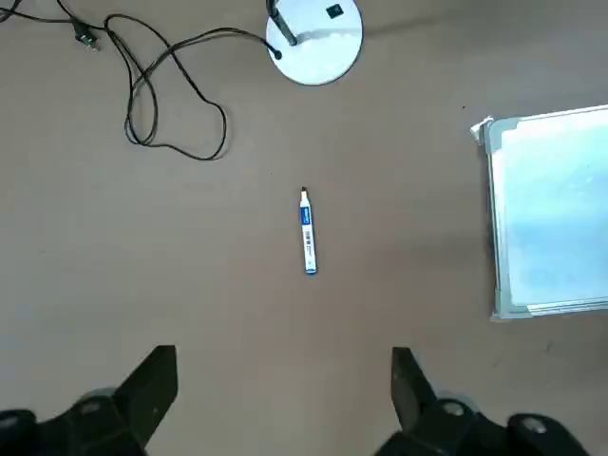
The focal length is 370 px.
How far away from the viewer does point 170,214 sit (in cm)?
59.7

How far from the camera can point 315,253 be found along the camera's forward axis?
0.582 metres

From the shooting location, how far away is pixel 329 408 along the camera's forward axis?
0.614 metres

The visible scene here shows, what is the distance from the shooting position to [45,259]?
62.9 cm

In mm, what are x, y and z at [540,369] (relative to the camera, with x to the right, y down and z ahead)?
(368, 214, 574)

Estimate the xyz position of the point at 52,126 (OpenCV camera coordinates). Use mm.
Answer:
(-413, -174, 596)

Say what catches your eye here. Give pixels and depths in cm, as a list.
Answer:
- marker (306, 234): 57.2 cm

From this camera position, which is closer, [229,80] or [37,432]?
[37,432]

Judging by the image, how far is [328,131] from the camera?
556 millimetres

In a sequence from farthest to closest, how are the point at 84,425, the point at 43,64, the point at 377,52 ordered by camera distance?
1. the point at 43,64
2. the point at 377,52
3. the point at 84,425

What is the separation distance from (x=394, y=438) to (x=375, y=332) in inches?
21.01

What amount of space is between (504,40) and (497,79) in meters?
0.053

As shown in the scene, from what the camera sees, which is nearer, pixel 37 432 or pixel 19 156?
pixel 37 432

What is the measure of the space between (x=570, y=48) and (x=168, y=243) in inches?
26.01

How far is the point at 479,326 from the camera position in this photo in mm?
574

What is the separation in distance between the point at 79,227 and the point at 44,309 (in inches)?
6.54

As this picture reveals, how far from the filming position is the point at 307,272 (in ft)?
1.902

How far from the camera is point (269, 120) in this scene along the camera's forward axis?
1.845 feet
